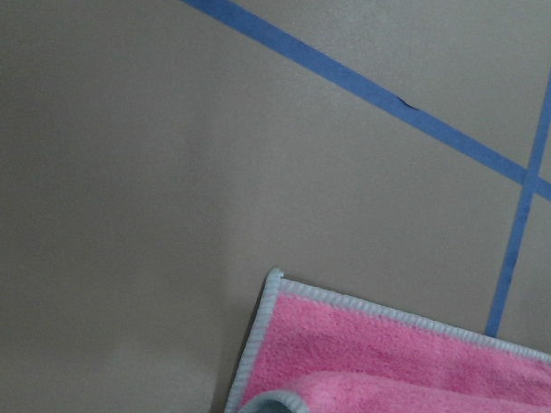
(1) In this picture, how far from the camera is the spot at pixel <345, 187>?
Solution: 0.20 meters
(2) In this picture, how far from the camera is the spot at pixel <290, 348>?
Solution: 0.19 meters
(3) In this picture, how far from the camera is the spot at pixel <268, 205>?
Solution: 0.19 meters
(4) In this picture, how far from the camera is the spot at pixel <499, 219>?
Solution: 0.24 meters
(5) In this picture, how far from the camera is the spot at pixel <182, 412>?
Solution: 0.17 meters
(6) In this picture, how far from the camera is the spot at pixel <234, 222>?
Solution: 0.18 meters
